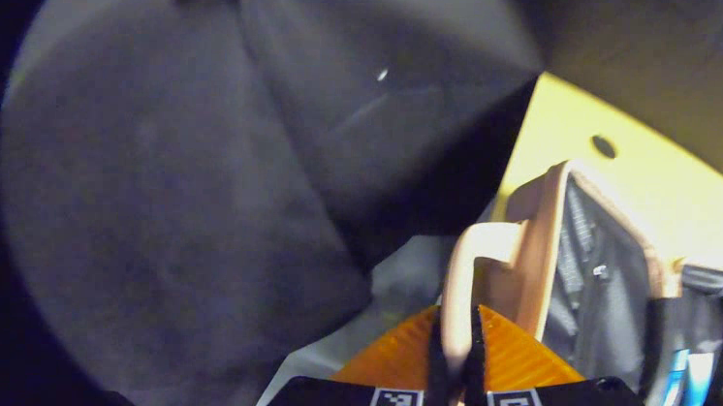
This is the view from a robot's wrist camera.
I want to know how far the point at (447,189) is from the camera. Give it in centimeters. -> 75.4 cm, roughly.
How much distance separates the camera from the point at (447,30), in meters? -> About 0.366 m.
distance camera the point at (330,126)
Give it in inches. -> The depth is 16.8 in.
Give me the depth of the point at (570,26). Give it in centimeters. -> Maybe 30.7 cm.
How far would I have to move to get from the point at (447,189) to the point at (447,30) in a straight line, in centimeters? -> Roughly 46.9 cm in a straight line.
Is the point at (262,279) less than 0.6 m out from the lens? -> yes
